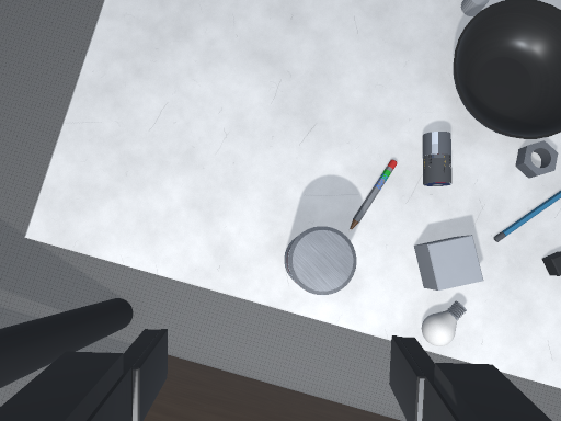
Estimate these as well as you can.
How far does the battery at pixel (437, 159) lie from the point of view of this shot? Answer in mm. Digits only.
559
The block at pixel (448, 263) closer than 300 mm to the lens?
no
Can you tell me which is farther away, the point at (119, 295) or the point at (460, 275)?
point at (119, 295)
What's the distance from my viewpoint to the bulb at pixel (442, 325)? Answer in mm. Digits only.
537
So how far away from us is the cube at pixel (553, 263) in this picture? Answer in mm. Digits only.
561
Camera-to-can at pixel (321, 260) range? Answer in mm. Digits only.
454
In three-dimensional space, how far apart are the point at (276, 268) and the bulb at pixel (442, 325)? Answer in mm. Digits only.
199
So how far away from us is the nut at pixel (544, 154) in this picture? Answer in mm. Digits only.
585
